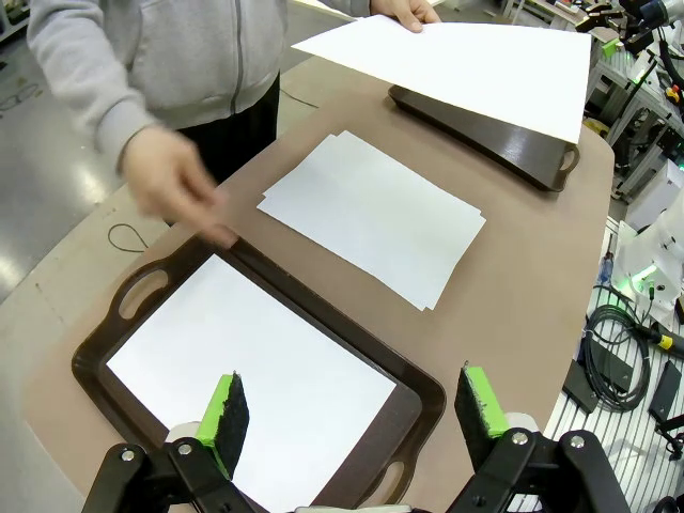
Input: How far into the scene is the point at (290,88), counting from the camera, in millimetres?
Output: 2188 millimetres.
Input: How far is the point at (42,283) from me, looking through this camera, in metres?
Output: 1.338 metres.
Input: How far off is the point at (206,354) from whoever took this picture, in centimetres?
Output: 44.2 centimetres.
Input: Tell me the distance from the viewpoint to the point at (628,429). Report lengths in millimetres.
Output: 570 millimetres.
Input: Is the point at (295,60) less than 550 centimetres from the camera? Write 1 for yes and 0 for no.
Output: 1
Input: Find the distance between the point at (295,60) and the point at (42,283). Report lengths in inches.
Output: 80.0 inches.
